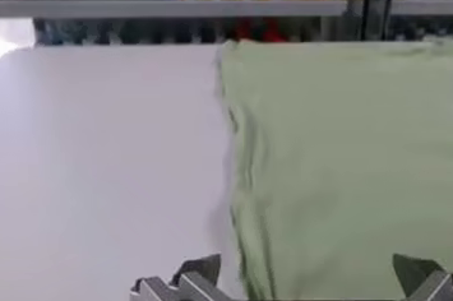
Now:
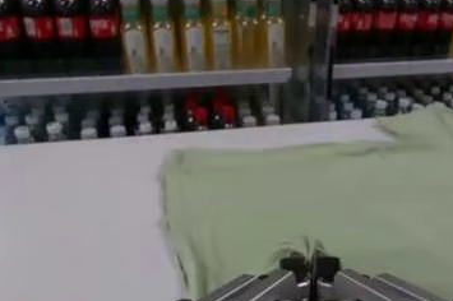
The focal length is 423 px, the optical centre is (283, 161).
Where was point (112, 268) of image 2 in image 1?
[170, 150]
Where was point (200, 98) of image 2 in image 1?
[252, 30]
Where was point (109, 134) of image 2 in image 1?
hidden
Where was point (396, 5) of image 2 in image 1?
out of view
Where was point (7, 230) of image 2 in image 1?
[70, 113]
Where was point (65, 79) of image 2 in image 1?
[120, 1]
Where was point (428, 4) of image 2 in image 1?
out of view
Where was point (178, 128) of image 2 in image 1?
hidden
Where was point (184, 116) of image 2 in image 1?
hidden
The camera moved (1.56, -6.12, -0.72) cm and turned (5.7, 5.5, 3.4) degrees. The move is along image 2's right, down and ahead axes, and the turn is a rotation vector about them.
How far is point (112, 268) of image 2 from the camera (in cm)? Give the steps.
Match in image 1: (170, 150)
Lens distortion: small
Without the rotation = (170, 150) rotated by (-5.7, -5.5, -3.4) degrees = (126, 201)
Disparity in y = 201 - 268 = -67 px
Pixels from centre = 201 - 161 = 40 px
Depth = (focal length * move down - pixels from centre * move ahead) / disparity = (423 * (-6.12) - 40 * (-0.72)) / (-67) = (-2588.76 - (-28.8)) / (-67) = -2559.96 / (-67) = 38.2 cm
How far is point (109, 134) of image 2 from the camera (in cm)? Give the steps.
Match in image 1: hidden, so can't triangulate
Estimated depth: about 114.0 cm
